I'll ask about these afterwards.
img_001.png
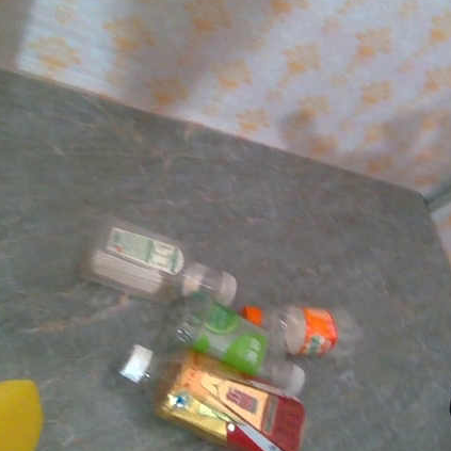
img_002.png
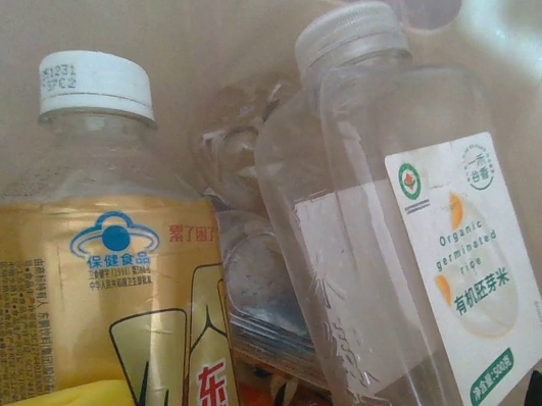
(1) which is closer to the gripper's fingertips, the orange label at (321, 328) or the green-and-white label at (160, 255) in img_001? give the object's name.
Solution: The green-and-white label.
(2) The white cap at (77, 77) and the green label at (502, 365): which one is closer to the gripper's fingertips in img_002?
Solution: The green label.
